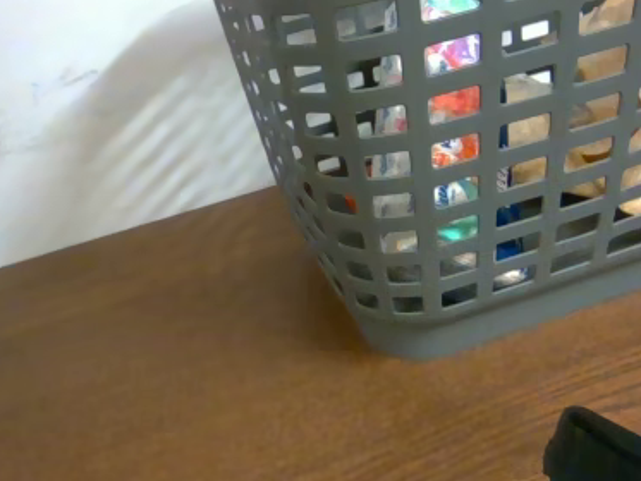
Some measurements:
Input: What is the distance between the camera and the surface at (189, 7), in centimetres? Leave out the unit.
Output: 53
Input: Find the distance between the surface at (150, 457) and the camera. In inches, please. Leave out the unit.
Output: 13
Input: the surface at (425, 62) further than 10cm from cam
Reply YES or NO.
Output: YES
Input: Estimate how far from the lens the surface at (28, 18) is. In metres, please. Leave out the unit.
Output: 0.49
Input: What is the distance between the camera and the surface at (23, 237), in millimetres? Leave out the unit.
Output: 576
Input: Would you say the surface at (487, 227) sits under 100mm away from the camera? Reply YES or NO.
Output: NO
